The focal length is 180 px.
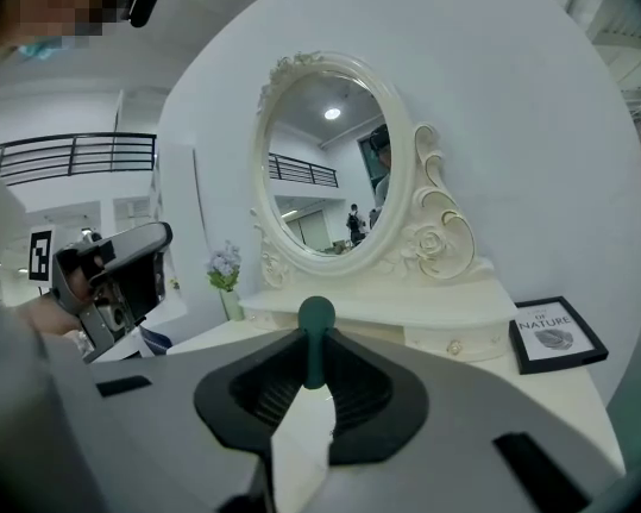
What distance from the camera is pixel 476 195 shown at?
261 millimetres

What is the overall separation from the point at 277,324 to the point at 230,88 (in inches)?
42.62

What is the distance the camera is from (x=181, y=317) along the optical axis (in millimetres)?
900

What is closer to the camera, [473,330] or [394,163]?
[473,330]

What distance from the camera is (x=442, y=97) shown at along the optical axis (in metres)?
0.236

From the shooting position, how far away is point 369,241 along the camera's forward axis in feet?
1.312

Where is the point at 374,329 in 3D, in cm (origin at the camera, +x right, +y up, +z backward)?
(13.0, -17.9, -41.7)

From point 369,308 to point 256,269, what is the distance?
0.555m

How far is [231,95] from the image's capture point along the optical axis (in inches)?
24.32

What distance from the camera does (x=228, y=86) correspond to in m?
0.619

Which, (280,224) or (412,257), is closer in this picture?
(412,257)

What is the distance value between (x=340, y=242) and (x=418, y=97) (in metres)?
0.387

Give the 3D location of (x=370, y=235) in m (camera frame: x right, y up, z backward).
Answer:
(0.114, 0.048, -0.397)

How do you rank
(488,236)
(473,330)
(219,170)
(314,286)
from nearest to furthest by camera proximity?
(473,330), (488,236), (314,286), (219,170)

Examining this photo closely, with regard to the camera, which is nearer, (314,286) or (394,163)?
(394,163)

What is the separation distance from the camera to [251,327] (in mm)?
587

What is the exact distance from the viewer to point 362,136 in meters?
0.377

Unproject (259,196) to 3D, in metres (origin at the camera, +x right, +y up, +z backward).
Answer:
(-0.222, 0.215, -0.614)

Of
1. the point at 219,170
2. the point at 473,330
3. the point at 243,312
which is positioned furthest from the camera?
the point at 219,170

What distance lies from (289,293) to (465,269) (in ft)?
1.605

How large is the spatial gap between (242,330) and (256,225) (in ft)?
1.251

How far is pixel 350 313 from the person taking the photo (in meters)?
0.349

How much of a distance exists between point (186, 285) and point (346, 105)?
3.935ft
